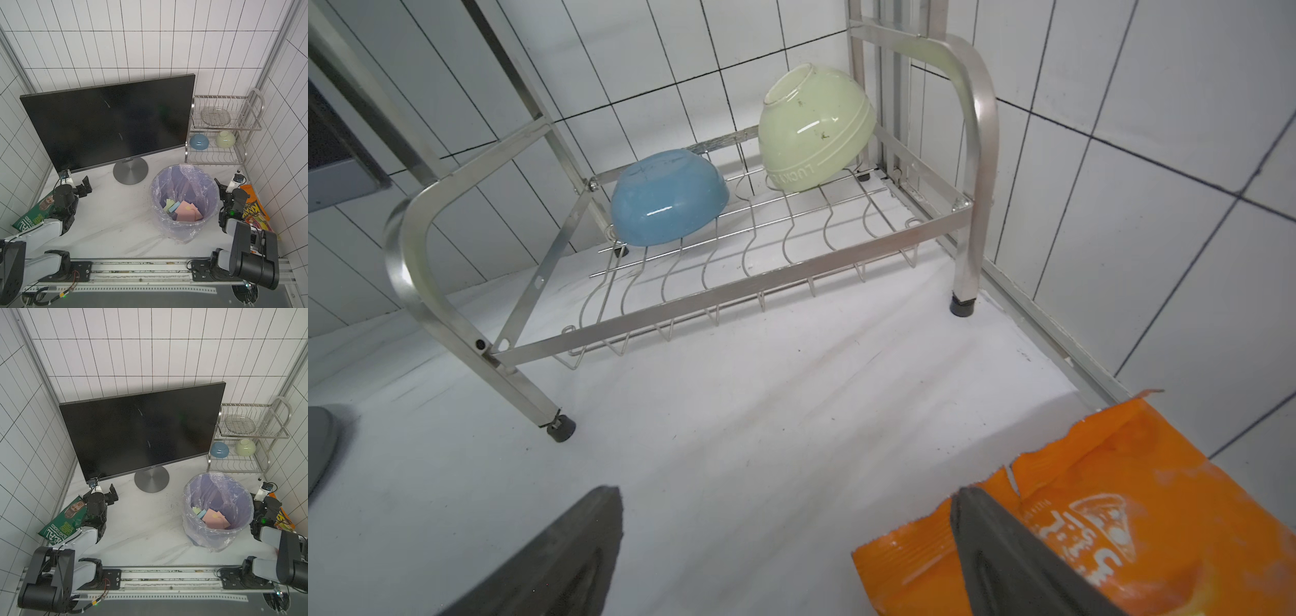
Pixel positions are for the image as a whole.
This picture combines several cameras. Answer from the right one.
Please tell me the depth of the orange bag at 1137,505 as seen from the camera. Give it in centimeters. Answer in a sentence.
The orange bag at 1137,505 has a depth from the camera of 13.9 centimeters.
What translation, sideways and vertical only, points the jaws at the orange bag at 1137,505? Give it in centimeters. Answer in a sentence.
To line the gripper up with the orange bag at 1137,505, it should move 14.0 centimeters to the right and 4.1 centimeters down.
